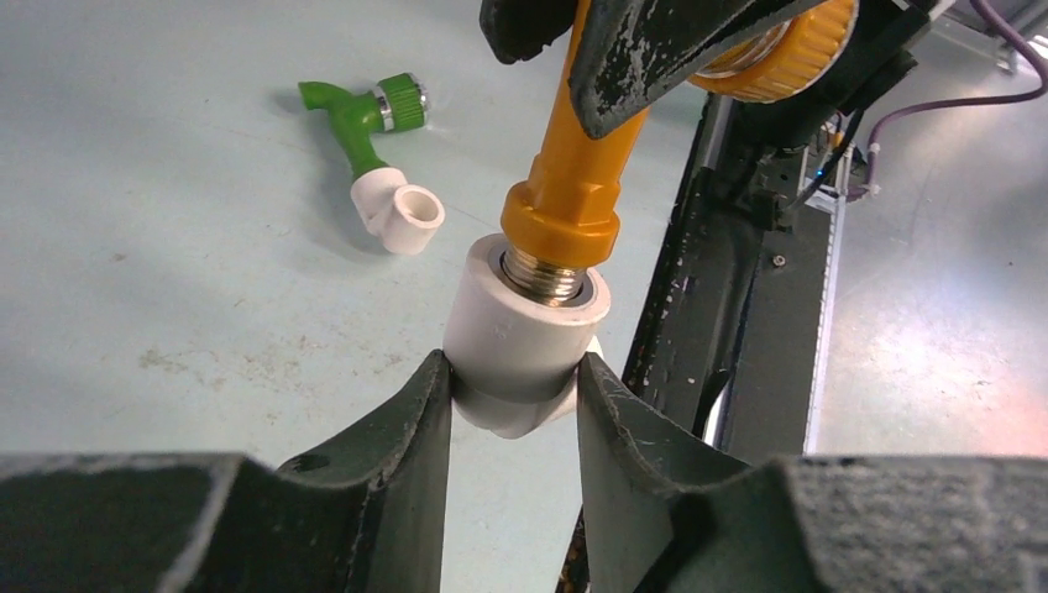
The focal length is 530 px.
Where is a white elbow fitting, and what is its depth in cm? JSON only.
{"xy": [398, 206], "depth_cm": 31.4}
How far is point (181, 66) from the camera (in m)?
0.38
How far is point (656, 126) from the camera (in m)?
0.45
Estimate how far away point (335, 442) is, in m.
0.09
